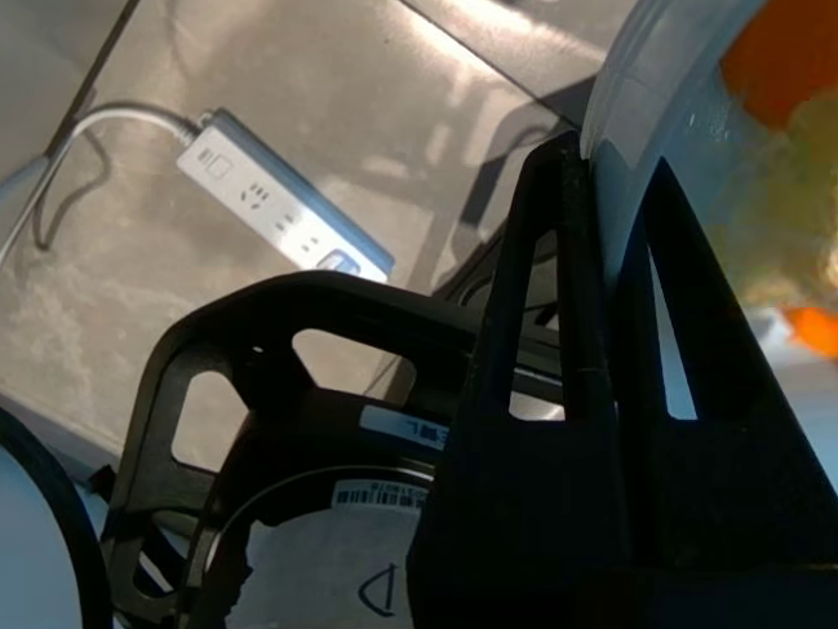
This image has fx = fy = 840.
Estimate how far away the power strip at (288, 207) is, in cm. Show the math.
Physical size: about 6.3 cm
Edge pixels: (264, 236), (309, 184)
Apparent size = sqrt((309 - 264)^2 + (236 - 184)^2) = 69 px
Distance = focal length * physical size / apparent size = 840 * 6.3 / 69 = 76.7 cm
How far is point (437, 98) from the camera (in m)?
0.72
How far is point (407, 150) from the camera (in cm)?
74.8
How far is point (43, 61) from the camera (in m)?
0.53
